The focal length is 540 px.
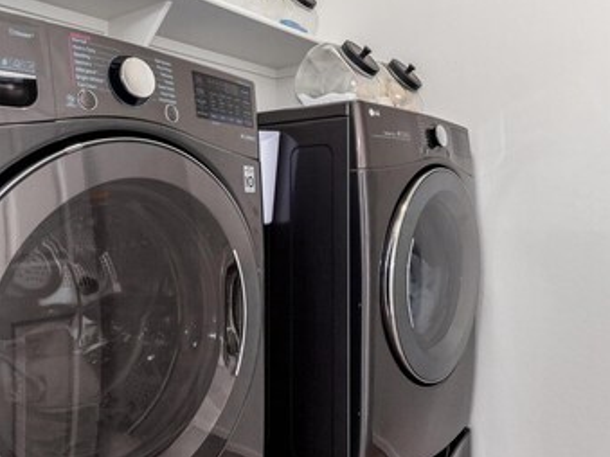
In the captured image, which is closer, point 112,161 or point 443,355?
point 112,161

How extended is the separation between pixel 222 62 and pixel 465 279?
3.77ft

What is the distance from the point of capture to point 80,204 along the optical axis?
80 cm

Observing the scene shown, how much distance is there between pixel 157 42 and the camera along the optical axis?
1709 millimetres

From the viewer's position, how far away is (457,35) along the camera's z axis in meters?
1.71

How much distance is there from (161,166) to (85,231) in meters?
0.15

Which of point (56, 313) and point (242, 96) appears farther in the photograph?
point (242, 96)

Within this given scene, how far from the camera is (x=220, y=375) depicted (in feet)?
3.33

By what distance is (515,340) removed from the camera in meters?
1.64

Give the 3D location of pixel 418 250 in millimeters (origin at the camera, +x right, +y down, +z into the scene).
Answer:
(306, 58, 1430)

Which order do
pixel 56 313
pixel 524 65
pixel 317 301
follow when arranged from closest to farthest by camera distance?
pixel 56 313 → pixel 317 301 → pixel 524 65

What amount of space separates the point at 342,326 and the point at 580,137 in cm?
90

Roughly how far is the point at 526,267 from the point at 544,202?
0.67 feet

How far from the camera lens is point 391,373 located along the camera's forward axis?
1283mm

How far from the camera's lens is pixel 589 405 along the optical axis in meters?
1.52

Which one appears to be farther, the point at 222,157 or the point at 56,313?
the point at 222,157

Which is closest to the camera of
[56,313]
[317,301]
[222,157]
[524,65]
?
[56,313]

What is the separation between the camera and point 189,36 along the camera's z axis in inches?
69.1

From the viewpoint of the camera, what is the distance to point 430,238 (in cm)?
146

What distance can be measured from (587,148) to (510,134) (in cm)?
23

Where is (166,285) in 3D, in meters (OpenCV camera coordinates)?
(-0.23, 0.09, 0.94)

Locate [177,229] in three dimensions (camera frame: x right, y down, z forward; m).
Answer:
(-0.22, 0.00, 0.95)

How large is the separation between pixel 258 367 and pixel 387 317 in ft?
1.10
